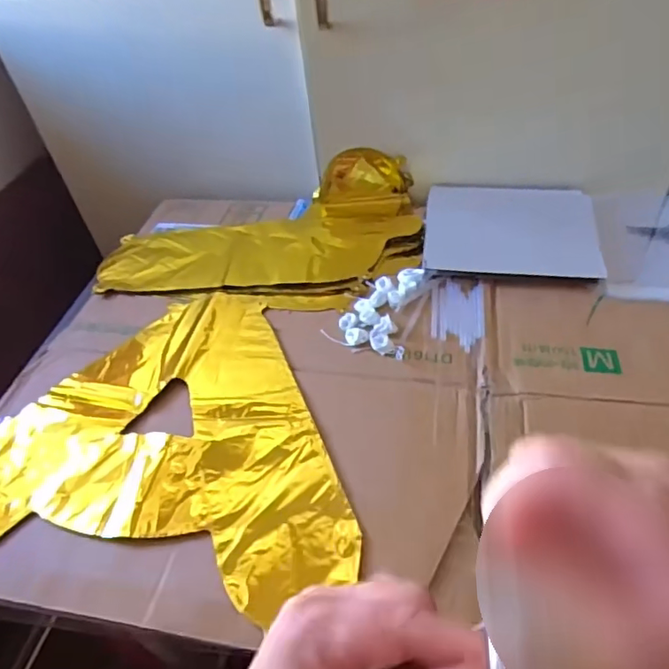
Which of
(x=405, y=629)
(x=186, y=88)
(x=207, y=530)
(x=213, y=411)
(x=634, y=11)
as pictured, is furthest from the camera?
(x=186, y=88)

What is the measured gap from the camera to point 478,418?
490 millimetres

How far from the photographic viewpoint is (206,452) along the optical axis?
48.2cm

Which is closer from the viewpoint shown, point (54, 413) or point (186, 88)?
point (54, 413)

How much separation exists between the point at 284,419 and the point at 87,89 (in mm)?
755

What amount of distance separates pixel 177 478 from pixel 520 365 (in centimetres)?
33.7

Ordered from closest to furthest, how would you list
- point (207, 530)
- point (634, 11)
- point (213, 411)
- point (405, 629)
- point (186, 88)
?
point (405, 629) < point (207, 530) < point (213, 411) < point (634, 11) < point (186, 88)

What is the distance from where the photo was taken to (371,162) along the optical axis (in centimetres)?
74.2

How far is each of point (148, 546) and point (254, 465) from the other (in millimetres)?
104

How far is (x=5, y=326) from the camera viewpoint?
1.051 meters

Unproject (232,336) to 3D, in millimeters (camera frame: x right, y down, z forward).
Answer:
(-111, 2, 586)

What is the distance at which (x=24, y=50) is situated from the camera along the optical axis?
84.2 centimetres

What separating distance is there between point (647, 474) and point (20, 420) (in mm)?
553

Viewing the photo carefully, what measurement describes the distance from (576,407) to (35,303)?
1044 mm

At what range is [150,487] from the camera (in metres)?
0.467

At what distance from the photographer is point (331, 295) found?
0.629 m

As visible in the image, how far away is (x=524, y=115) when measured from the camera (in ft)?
2.313

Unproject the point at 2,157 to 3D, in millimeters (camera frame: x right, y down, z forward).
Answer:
(-751, -399, 1221)

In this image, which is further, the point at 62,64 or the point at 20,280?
the point at 20,280

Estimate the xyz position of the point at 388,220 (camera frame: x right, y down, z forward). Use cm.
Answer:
(7.3, -15.2, 72.2)

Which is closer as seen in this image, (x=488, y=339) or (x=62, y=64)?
(x=488, y=339)

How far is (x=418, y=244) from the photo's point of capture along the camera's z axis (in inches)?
26.76

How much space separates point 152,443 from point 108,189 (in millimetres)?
686
